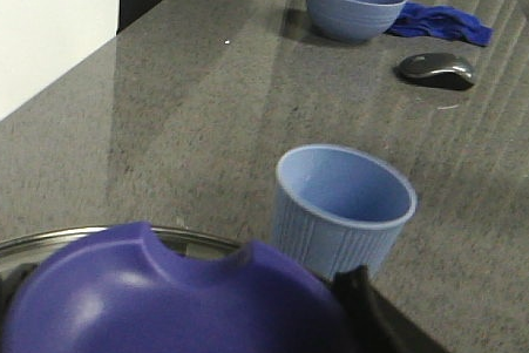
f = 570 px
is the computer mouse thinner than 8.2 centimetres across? yes
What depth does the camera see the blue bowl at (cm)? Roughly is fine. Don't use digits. seventy-eight centimetres
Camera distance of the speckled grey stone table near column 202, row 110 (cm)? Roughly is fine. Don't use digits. sixty-one centimetres
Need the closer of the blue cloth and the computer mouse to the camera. the computer mouse
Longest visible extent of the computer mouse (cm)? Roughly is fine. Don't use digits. nine centimetres
